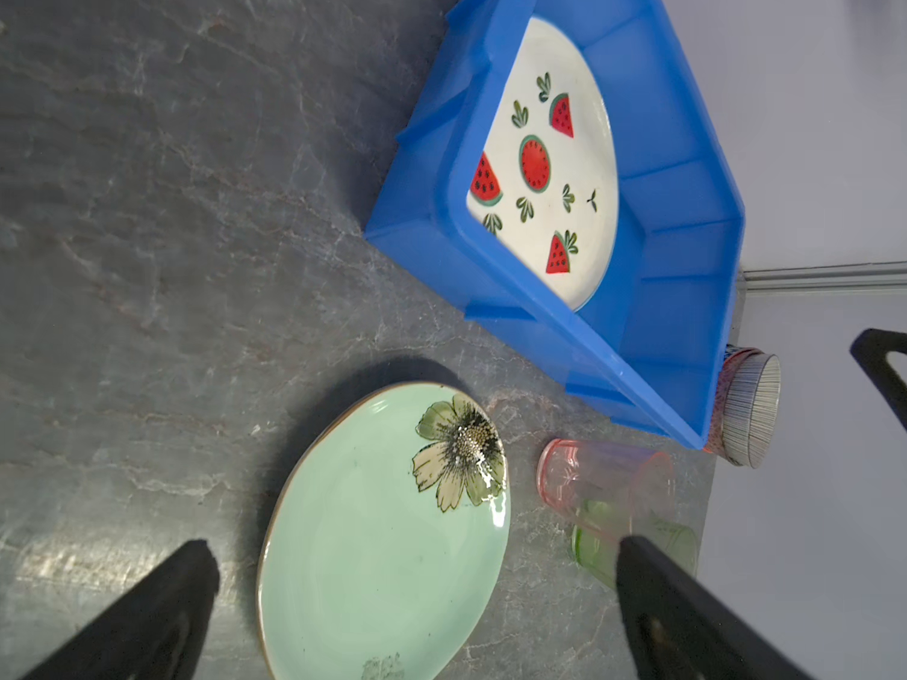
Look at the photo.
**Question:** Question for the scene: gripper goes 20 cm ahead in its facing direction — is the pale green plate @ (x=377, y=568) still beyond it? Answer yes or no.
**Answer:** no

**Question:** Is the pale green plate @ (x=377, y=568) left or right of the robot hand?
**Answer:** left

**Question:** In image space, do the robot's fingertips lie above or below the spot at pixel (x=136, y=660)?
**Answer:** above

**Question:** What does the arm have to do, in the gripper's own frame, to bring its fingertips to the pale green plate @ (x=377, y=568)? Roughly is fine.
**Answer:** 2 cm to the left / 16 cm down / 11 cm forward

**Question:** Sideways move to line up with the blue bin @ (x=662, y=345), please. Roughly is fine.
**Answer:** 27 cm to the right

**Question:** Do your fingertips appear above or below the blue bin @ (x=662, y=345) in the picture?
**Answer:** below

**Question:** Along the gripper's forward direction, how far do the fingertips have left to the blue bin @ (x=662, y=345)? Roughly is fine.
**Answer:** about 31 cm

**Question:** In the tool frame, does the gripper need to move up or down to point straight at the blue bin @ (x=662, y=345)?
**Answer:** down

